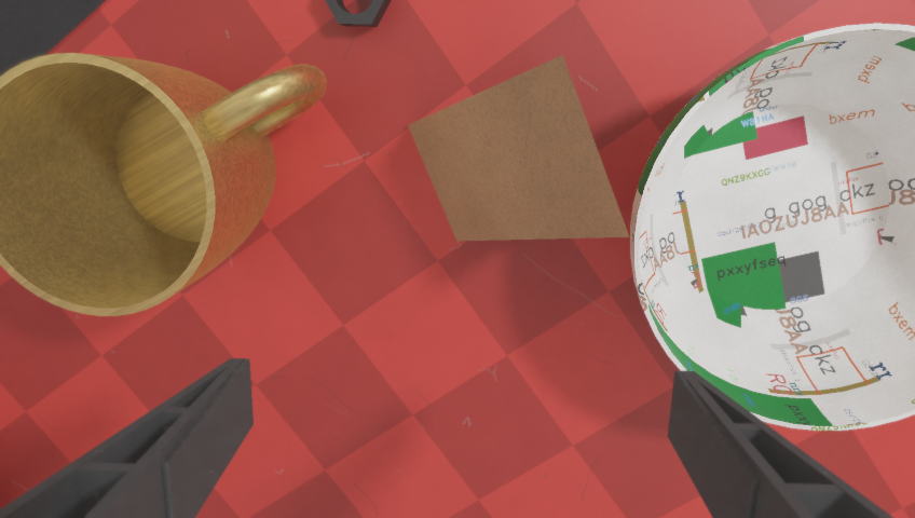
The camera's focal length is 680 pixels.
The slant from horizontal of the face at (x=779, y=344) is 55°.
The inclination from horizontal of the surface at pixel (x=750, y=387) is 77°.
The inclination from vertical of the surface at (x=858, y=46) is 17°.
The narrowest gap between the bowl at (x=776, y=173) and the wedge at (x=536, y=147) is 0.6 cm.
